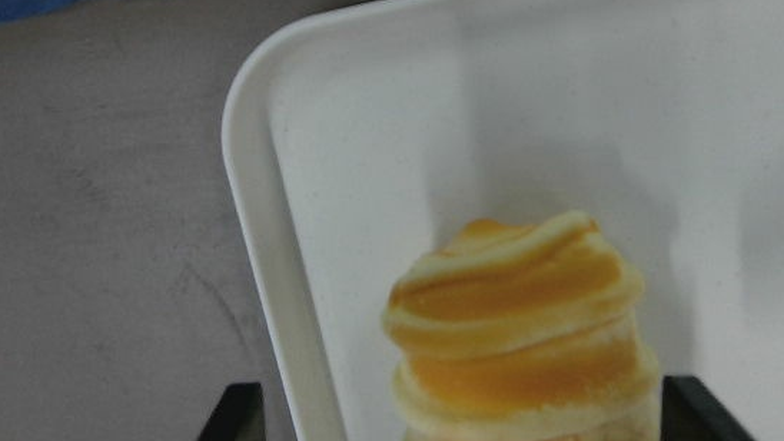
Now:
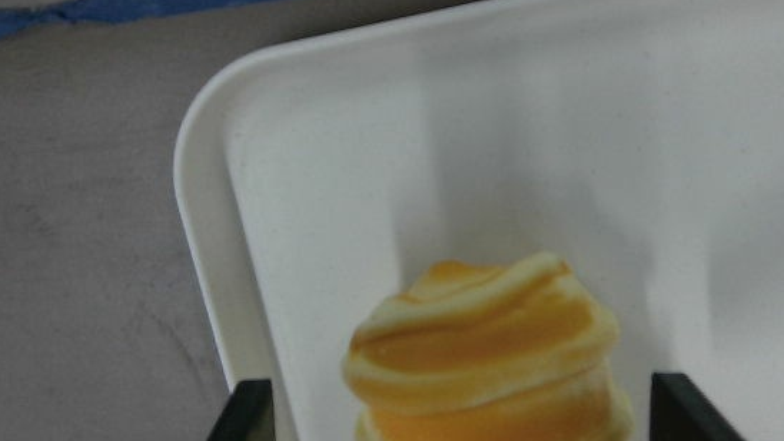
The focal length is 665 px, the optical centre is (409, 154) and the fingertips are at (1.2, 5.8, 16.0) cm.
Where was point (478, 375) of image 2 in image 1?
[511, 323]
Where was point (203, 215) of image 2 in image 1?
[248, 179]
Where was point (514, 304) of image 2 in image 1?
[546, 257]
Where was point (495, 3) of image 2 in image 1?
out of view
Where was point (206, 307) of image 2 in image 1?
[252, 267]
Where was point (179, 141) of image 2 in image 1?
[226, 108]
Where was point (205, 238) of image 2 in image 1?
[250, 201]
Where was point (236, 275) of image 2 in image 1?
[279, 236]
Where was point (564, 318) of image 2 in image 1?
[593, 271]
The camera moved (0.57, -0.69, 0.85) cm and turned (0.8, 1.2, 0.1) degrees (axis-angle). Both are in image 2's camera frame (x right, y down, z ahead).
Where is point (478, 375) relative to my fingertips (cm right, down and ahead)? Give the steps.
Match in image 1: (511, 323)
Lens distortion: small
With the camera's turn undone = (511, 323) rotated by (-0.8, -1.2, -0.1) degrees = (497, 332)
Parallax in y = 332 − 375 = -43 px
Pixels from centre = 332 − 154 = 178 px
Depth = (focal length × move down − pixels from centre × move ahead) / parallax = (665 × (-0.69) − 178 × 0.85) / (-43) = (-458.85 − 151.3) / (-43) = -610.15 / (-43) = 14.2 cm
Right of the camera = (x − centre x) × depth / focal length = (478 − 409) × 14.2 / 665 = 1.5 cm
Down from the camera = (y − centre y) × depth / focal length = (375 − 154) × 14.2 / 665 = 4.7 cm
Offset = (right, down, depth) − fingertips = (1.5, 4.7, 14.2) − (1.2, 5.8, 16.0) = (0.3, -1.1, -1.8) cm
Between the fingers? maybe
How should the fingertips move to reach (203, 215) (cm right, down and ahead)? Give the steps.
Match in image 1: (248, 179)
Lens distortion: small
With the camera's turn undone = (248, 179) rotated by (-0.8, -1.2, -0.1) degrees = (233, 189)
Parallax in x = 233 − 203 = 30 px
Pixels from centre = 233 − 409 = -176 px
Depth = (focal length × move right − pixels from centre × move ahead) / parallax = (665 × 0.57 − (-176) × 0.85) / 30 = (379.05 − (-149.6)) / 30 = 528.65 / 30 = 17.6 cm
Right of the camera = (x − centre x) × depth / focal length = (203 − 409) × 17.6 / 665 = -5.5 cm
Down from the camera = (y − centre y) × depth / focal length = (215 − 154) × 17.6 / 665 = 1.6 cm
Offset = (right, down, depth) − fingertips = (-5.5, 1.6, 17.6) − (1.2, 5.8, 16.0) = (-6.7, -4.2, 1.6) cm
Between the fingers? no
